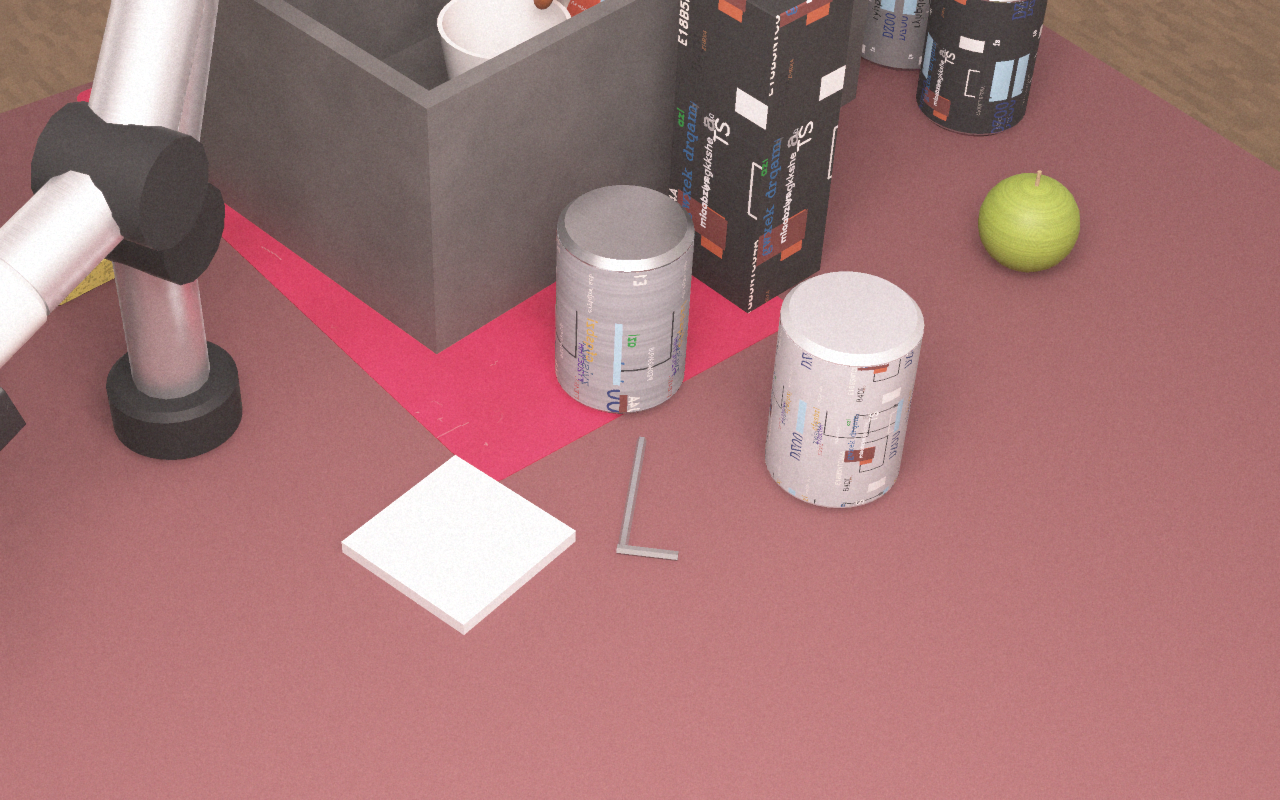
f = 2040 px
**How far is point column 486, row 534 from where the picture was taken? (in inches) Reply in plain English.**
Point column 486, row 534 lies at roughly 42 in from the camera.

**Tell me the distance from the viewpoint to point column 367, row 154. (in inches) Reply in plain English.**
The picture puts point column 367, row 154 at a depth of 44 in.

**Quick one: depth of point column 947, row 552? (in inches) Reply in plain English.**
From where the picture was taken, point column 947, row 552 is about 42 in away.

**The hex key near column 629, row 513 to the can near column 842, row 388, how far? (in inches) Reply in plain English.**
The 3D distance between the hex key near column 629, row 513 and the can near column 842, row 388 comes to 5 in.

**How far is the hex key near column 629, row 513 from where the picture was taken? (in inches) Reply in plain English.**
The distance from the camera to the hex key near column 629, row 513 is 43 in.

**How far back from the lens is the can near column 842, row 388? (in inches) Reply in plain English.**
The distance between the camera and the can near column 842, row 388 comes out to 41 in.

**What's the distance to the tile near column 459, row 543 from the camera position? (in inches) Reply in plain English.**
The tile near column 459, row 543 is at a depth of 42 in.

**distance from camera to point column 504, row 194? (in inches) Reply in plain English.**
The camera sees point column 504, row 194 at a depth of 45 in.

